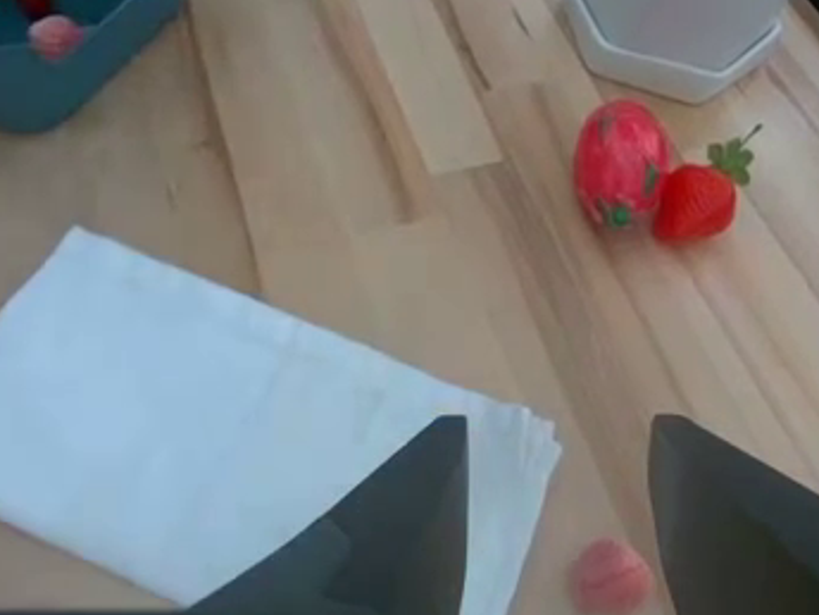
[INFO] fingers-to-pink ball at pixel x=610, y=573 vertical offset, gripper frame: Down 13 centimetres.
[INFO] remaining stroke from fingertips to the pink ball at pixel x=610, y=573: 13 centimetres.
[INFO] fingertip-to-pink ball at pixel x=610, y=573 lateral offset: Right 3 centimetres.
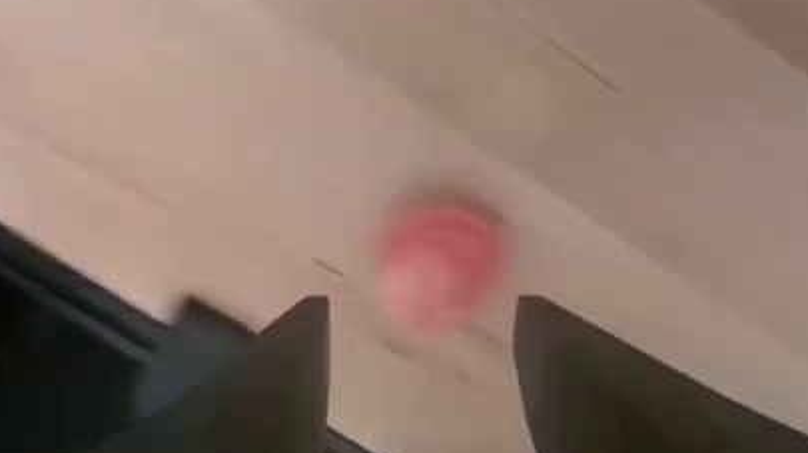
[INFO] remaining stroke from fingertips to the pinkish-red ball at pixel x=441, y=264: 4 centimetres.
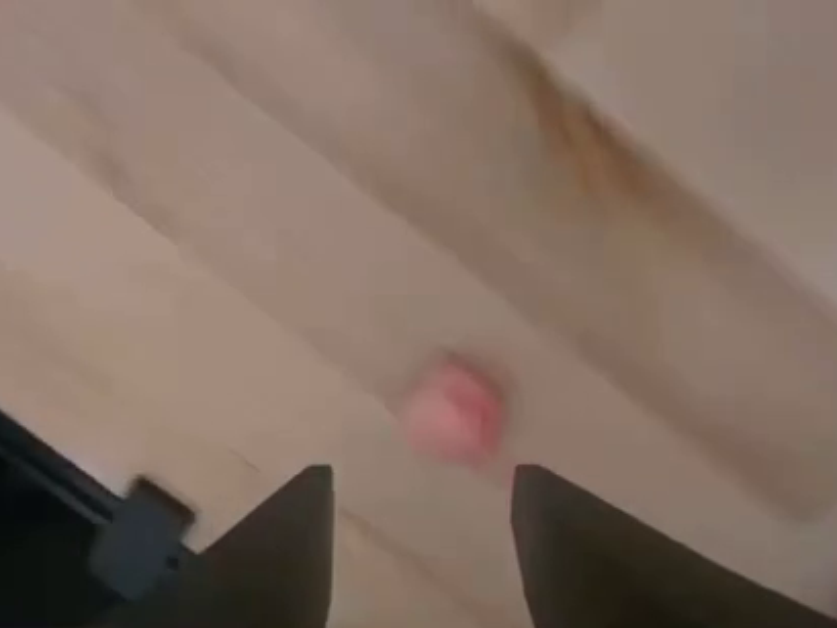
[INFO] remaining stroke from fingertips to the pink ball at pixel x=451, y=410: 8 centimetres.
